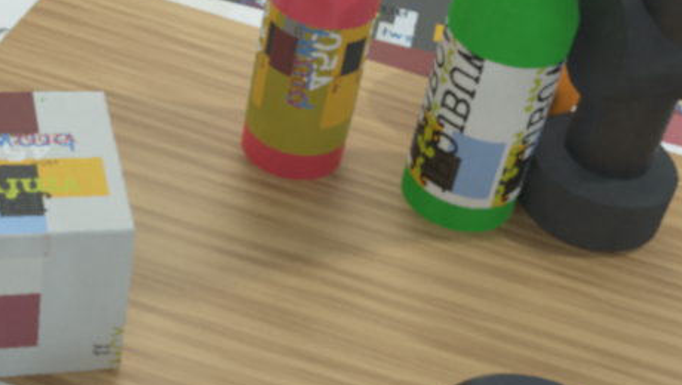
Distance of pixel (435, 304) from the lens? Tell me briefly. Its depth is about 56.2 cm.
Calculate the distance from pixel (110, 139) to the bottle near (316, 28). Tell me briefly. roughly 11.3 cm
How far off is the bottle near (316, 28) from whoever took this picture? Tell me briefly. I'd say 55.7 cm.
